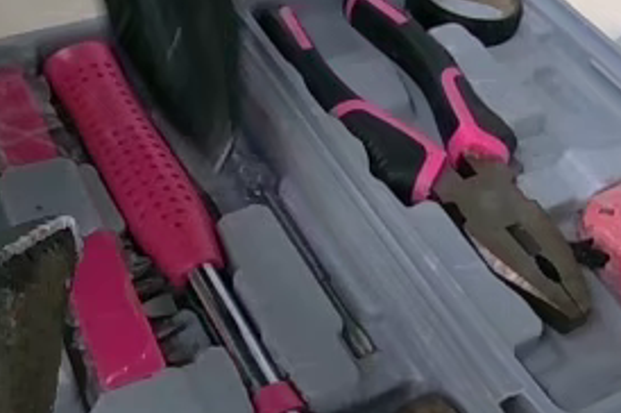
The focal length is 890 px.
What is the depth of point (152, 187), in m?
0.257
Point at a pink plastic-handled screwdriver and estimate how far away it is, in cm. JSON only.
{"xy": [168, 218], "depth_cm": 25.0}
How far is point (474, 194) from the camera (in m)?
0.266
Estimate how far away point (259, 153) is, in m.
0.278
